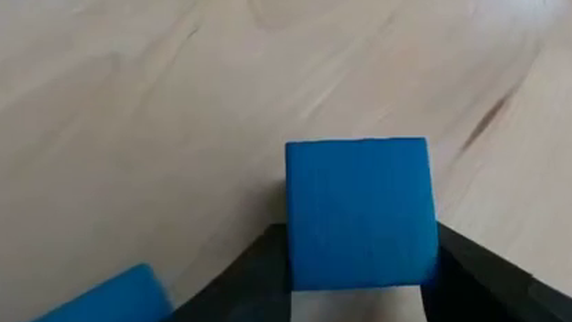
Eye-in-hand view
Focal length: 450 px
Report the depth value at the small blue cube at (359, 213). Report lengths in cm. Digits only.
8.7

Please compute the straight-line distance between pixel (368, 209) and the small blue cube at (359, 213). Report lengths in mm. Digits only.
2

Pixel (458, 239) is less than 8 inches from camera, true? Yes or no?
yes

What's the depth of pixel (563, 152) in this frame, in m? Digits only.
0.137

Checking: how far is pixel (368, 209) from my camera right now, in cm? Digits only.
8.8

